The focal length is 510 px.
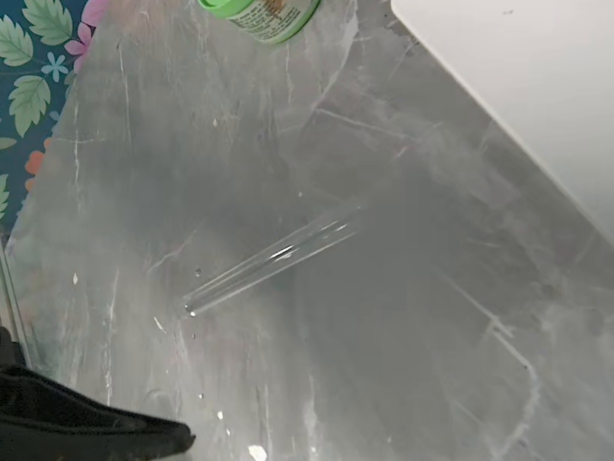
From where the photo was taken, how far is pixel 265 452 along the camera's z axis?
27.0 centimetres

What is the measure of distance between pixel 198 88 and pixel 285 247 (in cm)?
16.4

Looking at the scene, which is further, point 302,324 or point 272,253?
point 272,253

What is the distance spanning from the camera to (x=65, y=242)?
1.592 feet

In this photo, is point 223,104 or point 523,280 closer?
point 523,280

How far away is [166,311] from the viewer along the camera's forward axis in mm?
351

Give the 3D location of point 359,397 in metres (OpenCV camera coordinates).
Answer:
(0.022, 0.073, 0.247)

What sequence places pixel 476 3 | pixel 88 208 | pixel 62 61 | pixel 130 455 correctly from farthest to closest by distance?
pixel 62 61 → pixel 88 208 → pixel 476 3 → pixel 130 455

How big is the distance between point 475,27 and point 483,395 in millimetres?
126

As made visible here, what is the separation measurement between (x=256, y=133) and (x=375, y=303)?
13.9cm

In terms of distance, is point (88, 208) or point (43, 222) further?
point (43, 222)

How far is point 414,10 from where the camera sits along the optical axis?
0.212m

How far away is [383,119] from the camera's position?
280mm

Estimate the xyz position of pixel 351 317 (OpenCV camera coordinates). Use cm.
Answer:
(2.0, 4.0, 26.1)

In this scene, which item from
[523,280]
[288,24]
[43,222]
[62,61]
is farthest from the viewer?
[62,61]

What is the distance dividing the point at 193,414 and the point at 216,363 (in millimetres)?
35

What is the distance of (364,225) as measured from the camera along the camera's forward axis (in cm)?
27.0

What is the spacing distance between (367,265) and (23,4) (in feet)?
1.755

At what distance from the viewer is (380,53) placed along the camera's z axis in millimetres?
292

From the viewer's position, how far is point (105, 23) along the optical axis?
1.775 ft

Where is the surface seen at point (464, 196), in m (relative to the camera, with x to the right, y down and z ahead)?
(0.064, -0.013, 0.243)

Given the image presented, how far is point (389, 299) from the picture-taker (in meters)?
0.251

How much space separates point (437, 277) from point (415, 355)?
3.3cm
